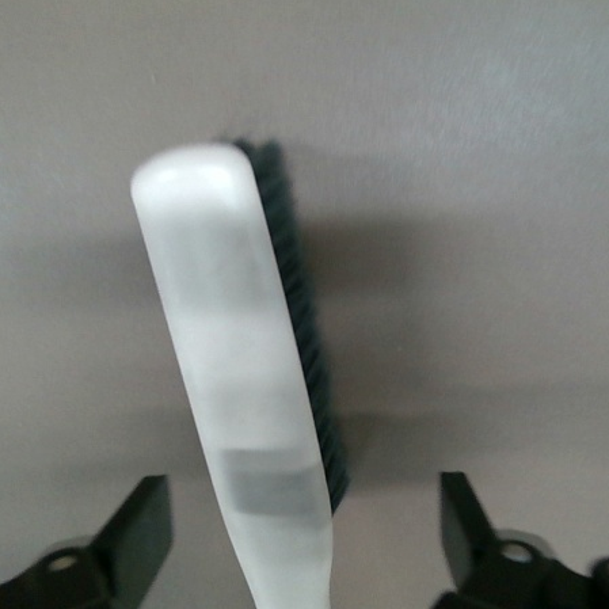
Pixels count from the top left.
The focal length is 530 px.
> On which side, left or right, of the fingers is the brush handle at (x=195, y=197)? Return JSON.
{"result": "left"}
